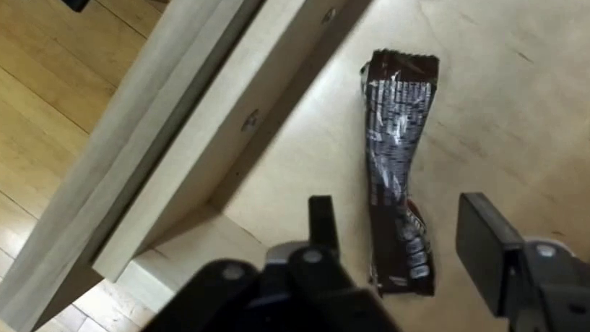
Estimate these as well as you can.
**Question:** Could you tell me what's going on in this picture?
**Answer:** A black gripper reaches over the inside of a pale wooden drawer, where a crumpled dark brown wrapper is lying. The drawer's side and front run along the left, and a wood plank floor shows beyond them.

**Question:** Compute the depth of the spot at (287, 52) in camera coordinates. [mm]
**Answer:** about 210 mm

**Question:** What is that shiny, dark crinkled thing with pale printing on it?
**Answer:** It looks like a wrapped snack bar or its wrapper.

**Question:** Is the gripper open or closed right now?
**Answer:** It is open.

**Question:** Is the spot at (68, 56) or is the spot at (319, 65) the farther one from the camera?
**Answer:** the spot at (68, 56)

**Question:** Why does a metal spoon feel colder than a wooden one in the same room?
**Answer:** Metal conducts heat away from your hand faster than wood does, so it feels colder even at the same temperature.

**Question:** Estimate the distance from the camera to the crumpled dark brown wrapped bar at (401, 133). [mm]
**Answer:** about 262 mm

**Question:** Guess how far the spot at (92, 215) is from the lens. [mm]
**Answer:** about 192 mm

